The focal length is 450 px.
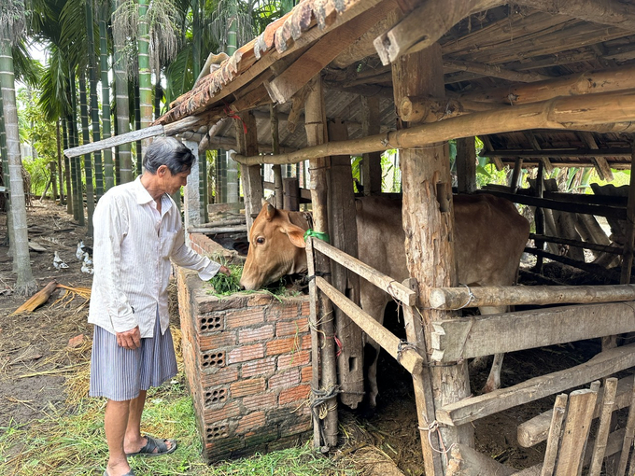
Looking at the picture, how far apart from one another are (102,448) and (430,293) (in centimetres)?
299

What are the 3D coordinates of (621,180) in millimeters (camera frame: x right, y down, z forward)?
(13206, -2495, 19750)

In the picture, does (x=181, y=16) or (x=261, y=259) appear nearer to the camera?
(x=261, y=259)

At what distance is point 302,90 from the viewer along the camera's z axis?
338 centimetres

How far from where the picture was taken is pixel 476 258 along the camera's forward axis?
4531 mm

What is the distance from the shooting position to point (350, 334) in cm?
364

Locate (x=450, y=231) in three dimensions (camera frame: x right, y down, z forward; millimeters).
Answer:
(706, -32, 2410)

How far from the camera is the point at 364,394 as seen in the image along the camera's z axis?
4016mm

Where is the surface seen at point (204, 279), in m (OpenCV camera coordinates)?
(-0.94, 0.34, 3.77)

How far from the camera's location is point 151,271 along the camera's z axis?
9.84 feet

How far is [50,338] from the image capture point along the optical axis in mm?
6156

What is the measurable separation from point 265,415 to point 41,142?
76.2 feet

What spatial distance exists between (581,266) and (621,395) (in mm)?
4166

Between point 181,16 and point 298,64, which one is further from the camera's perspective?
point 181,16

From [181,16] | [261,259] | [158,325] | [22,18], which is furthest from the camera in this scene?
[181,16]

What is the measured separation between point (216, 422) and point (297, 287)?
127 centimetres

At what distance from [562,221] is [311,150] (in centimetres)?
543

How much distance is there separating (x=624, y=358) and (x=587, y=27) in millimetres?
1925

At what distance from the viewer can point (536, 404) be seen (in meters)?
4.32

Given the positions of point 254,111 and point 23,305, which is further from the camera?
point 23,305

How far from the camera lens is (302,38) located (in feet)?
6.12

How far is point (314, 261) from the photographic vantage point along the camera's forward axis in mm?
3502

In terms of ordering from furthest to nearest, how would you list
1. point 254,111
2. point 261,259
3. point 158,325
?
point 254,111, point 261,259, point 158,325
